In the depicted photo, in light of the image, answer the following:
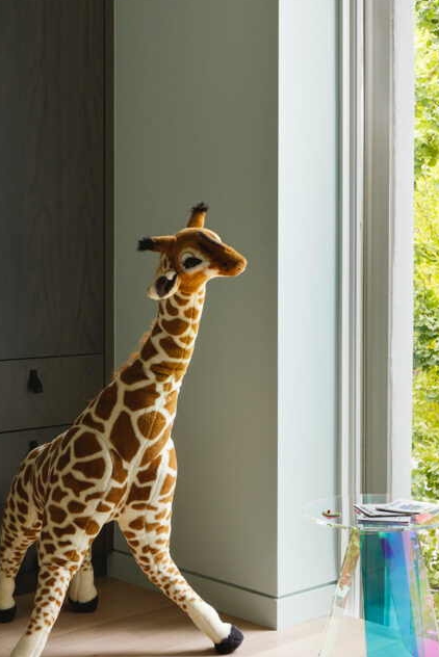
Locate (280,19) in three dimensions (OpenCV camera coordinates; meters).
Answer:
(0.17, -0.85, 2.98)

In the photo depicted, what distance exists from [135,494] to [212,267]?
23.9 inches

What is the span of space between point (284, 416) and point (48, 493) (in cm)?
68

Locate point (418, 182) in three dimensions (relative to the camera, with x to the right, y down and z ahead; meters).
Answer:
(0.57, -0.42, 3.14)

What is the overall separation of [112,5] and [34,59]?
14.1 inches

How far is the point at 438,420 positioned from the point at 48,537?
113 centimetres

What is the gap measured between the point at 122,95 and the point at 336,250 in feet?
2.89

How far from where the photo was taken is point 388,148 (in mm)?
3147

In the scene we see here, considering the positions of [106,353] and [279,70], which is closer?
[279,70]

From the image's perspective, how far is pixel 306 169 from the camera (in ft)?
10.2

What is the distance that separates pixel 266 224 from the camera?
3.07 m

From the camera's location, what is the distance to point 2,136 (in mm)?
3271

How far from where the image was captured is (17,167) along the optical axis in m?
3.31

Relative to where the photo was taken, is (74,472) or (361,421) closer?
(74,472)

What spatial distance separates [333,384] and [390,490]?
334mm

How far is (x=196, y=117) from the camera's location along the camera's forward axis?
324 centimetres

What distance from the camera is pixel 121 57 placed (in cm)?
348

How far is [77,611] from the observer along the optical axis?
325cm

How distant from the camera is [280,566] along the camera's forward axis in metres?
3.11

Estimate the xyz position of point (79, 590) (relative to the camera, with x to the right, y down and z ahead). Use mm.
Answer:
(-396, 738, 3239)
